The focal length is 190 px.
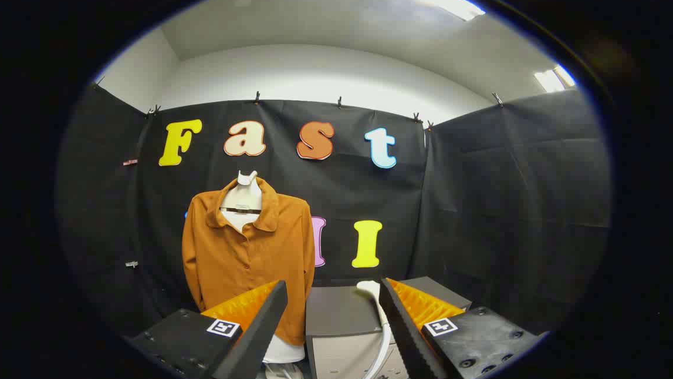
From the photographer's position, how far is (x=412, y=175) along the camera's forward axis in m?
1.17

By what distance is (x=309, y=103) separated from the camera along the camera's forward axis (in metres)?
1.10

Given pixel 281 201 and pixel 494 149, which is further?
pixel 494 149

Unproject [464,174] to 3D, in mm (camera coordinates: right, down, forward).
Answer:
(740, -115, 937)

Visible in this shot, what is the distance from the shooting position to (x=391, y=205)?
1126 millimetres

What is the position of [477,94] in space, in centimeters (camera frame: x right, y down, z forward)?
(188.2, -151.5, 174.1)

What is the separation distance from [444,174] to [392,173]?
0.34 m

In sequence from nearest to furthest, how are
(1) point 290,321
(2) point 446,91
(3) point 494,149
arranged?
(1) point 290,321 → (3) point 494,149 → (2) point 446,91

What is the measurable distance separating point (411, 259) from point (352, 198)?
0.63 m

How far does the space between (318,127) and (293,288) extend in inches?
37.30

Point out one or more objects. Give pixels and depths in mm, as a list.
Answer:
- orange-brown button shirt [247,259]: 506 mm
- grey box [342,335]: 350 mm
- white mannequin torso [244,190]: 560 mm

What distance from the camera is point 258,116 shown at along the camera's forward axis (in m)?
0.99

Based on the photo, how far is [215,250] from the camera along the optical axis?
0.48 meters

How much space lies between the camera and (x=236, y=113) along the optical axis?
96.3 cm

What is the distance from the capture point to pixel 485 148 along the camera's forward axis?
0.80 meters

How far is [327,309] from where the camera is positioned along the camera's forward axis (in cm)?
49.0

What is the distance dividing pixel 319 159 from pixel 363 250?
646 millimetres

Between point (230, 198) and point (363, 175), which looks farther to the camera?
point (363, 175)
